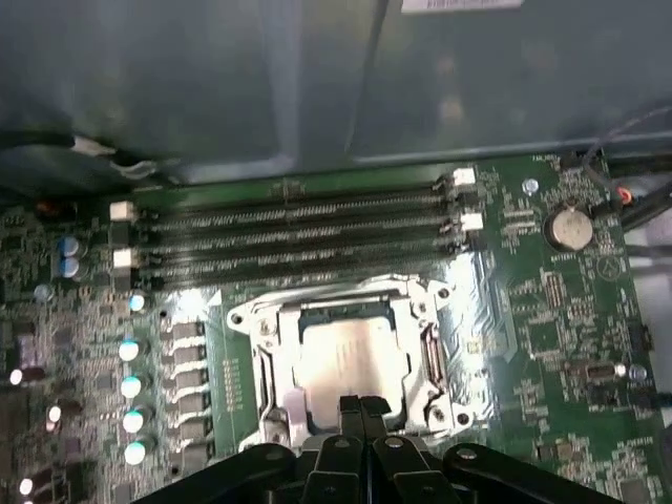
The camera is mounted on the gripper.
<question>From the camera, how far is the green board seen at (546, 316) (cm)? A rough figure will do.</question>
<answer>20cm</answer>
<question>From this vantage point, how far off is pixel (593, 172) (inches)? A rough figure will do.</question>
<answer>8in</answer>
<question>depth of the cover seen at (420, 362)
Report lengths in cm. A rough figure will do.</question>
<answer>18cm</answer>
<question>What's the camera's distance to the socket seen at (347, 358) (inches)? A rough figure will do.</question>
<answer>7in</answer>
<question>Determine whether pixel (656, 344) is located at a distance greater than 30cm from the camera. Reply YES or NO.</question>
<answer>NO</answer>
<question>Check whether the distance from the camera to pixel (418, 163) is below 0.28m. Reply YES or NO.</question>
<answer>YES</answer>
